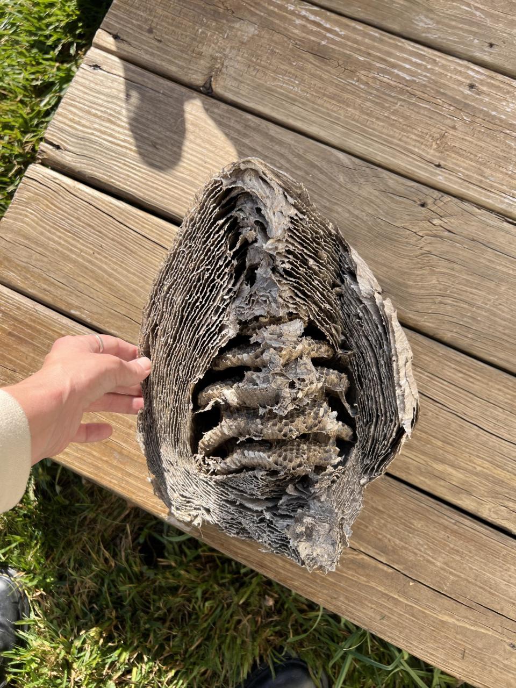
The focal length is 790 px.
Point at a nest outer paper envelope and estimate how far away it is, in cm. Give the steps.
Position in the image: (271, 371)
Endpoints: (250, 158), (295, 560)
Apparent size = √((295 − 250)² + (560 − 158)²) = 405 px
Real size ≈ 35.0 cm
Distance = focal length × real size ÷ apparent size = 790 × 35.0 ÷ 405 = 68.3 cm
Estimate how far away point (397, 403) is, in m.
0.68
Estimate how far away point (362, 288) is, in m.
0.68
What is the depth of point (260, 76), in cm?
87.7
